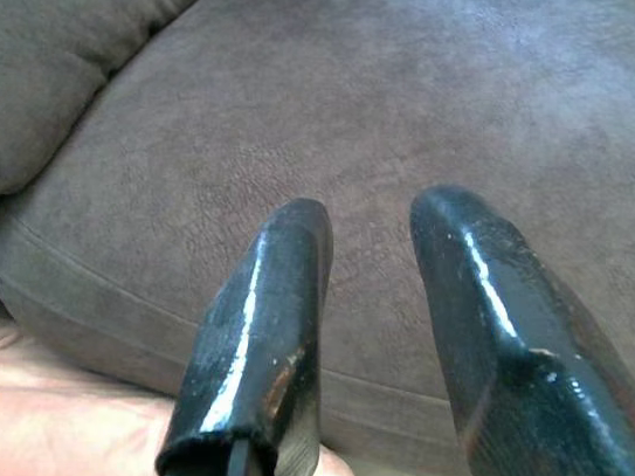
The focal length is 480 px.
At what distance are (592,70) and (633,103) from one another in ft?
0.12

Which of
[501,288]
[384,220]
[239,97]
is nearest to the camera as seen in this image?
[501,288]

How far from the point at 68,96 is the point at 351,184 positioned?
0.619 ft

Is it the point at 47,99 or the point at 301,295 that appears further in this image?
the point at 47,99

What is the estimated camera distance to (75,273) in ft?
0.93

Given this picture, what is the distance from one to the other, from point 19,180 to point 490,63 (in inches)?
12.20

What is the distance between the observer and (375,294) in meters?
0.25

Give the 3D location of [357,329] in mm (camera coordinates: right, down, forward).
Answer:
(21, 49, 257)

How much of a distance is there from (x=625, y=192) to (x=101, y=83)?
0.34 metres

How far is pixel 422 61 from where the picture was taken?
31.4 centimetres

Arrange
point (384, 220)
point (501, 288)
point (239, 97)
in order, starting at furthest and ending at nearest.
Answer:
point (239, 97) > point (384, 220) > point (501, 288)

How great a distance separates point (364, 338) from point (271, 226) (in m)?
0.19

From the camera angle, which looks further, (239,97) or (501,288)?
(239,97)

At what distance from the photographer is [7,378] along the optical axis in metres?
0.35

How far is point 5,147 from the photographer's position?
0.26m

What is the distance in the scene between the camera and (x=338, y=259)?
25.8 centimetres

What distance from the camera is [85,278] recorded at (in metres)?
0.28

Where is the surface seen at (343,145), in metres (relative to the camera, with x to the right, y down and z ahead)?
(0.015, -0.056, 0.279)

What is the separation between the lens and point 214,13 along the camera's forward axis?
37.0 centimetres

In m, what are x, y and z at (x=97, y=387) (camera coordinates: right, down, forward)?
(-0.166, 0.113, 0.353)

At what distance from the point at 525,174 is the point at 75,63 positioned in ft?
0.94

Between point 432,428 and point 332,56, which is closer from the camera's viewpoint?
point 432,428

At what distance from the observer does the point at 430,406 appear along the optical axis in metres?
0.26
